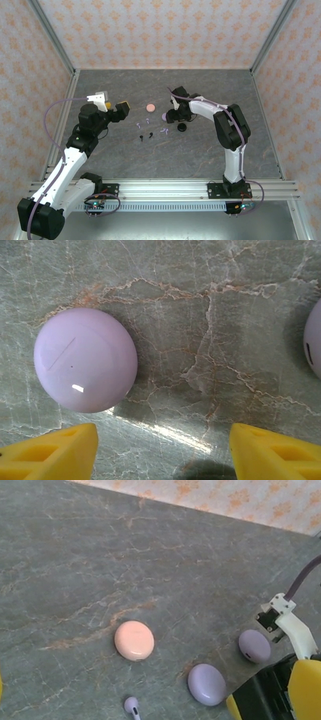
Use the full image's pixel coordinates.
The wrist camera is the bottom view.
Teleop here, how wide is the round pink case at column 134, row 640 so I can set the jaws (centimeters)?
4.9 cm
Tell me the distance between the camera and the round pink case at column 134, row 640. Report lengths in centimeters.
36.9 cm
